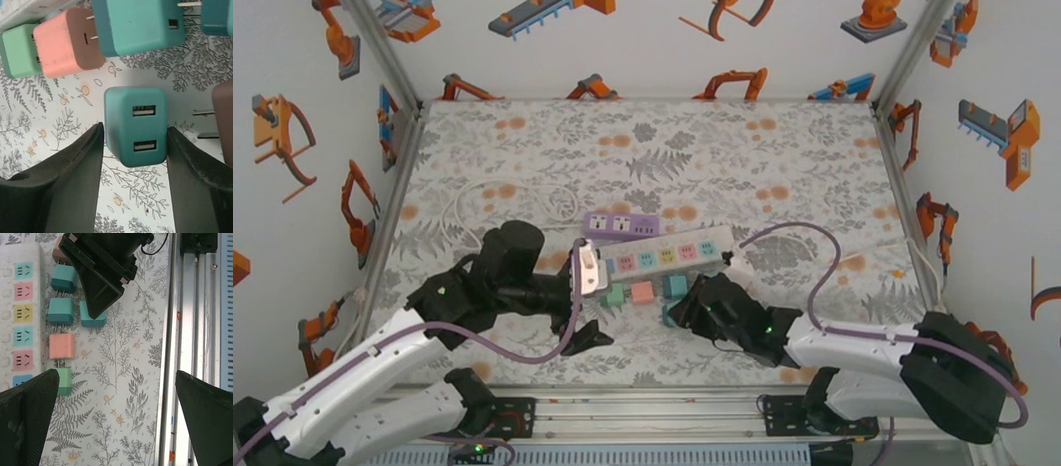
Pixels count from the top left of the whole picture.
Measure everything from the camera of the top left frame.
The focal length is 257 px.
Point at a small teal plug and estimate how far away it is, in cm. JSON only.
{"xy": [137, 119], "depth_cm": 13.1}
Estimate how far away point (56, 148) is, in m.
0.26
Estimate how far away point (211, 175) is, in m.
0.08
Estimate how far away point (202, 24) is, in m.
0.11
